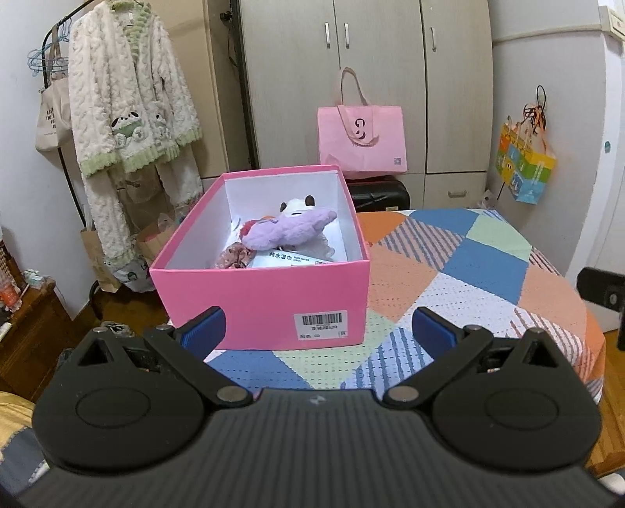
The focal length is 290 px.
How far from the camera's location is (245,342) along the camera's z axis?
0.28m

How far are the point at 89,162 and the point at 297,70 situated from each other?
0.78 m

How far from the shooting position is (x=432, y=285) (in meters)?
0.36

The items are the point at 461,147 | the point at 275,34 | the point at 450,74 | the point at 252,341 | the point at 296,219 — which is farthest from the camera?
the point at 461,147

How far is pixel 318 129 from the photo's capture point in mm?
992

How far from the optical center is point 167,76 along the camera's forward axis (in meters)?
0.87

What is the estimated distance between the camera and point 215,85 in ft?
3.44

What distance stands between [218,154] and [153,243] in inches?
19.14

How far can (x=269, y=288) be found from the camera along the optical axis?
242mm

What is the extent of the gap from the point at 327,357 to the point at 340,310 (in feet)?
0.20

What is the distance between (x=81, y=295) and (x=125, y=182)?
63.0cm

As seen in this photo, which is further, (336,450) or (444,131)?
(444,131)

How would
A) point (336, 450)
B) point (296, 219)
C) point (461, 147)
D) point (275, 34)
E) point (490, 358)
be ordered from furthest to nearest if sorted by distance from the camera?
point (461, 147) → point (275, 34) → point (296, 219) → point (490, 358) → point (336, 450)

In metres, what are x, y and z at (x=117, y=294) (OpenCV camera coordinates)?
(-1.129, 0.307, 1.363)

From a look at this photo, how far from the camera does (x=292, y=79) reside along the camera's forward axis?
96.5cm

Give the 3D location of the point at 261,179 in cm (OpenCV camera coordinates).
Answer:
(-9.2, -10.4, 48.1)

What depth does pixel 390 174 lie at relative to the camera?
1.01 meters

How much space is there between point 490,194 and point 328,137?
2.676ft

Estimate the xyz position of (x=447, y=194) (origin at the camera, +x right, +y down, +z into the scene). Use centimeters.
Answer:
(60.8, -21.3, 123.4)

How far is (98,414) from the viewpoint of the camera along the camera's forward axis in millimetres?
42

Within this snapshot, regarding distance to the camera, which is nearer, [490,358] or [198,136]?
[490,358]

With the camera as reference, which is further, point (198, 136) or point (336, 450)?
point (198, 136)

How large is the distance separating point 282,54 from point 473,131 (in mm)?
858
